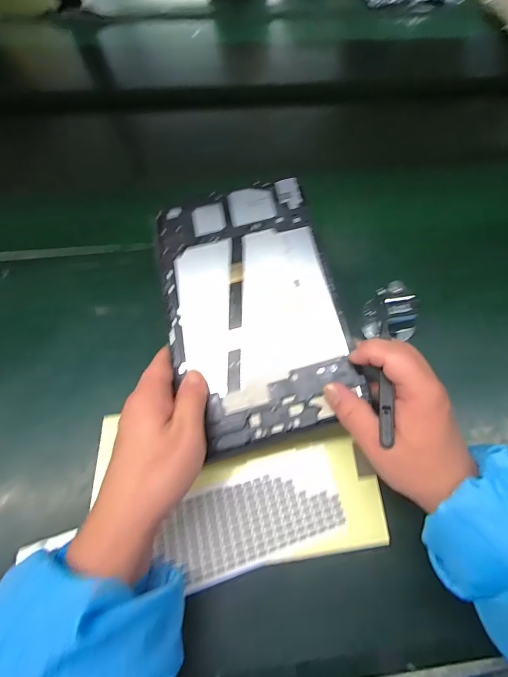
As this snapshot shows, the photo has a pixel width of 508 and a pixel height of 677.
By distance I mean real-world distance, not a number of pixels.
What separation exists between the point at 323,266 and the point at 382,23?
0.817 meters

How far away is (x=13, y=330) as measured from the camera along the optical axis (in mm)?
422

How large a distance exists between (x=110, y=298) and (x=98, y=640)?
288mm

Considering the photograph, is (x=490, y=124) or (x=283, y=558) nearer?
(x=283, y=558)

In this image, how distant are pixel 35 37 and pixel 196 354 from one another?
1206mm

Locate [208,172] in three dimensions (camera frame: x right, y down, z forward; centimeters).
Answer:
(-11.0, -43.4, 90.4)

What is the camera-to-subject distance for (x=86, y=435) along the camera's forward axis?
15.09 inches

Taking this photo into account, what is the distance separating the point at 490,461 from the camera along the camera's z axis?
25.2 centimetres

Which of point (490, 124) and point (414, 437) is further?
point (490, 124)

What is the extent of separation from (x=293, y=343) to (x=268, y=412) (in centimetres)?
5.9

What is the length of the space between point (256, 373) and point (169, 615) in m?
0.155

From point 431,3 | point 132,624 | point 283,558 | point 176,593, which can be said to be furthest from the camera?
point 431,3

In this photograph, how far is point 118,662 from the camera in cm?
24.1

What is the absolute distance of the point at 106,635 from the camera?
23.2 cm

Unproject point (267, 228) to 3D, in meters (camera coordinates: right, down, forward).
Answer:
(0.016, -0.111, 0.350)

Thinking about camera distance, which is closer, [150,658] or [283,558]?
[150,658]

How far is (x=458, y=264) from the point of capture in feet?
2.738

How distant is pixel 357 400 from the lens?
0.933 ft

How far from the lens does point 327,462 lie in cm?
34.2

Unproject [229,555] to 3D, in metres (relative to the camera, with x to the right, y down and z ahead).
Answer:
(-0.013, 0.159, 0.324)

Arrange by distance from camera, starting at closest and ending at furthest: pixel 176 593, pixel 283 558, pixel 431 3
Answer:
pixel 176 593
pixel 283 558
pixel 431 3

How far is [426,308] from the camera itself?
0.925 meters

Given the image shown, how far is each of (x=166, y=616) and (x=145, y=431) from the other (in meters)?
0.104
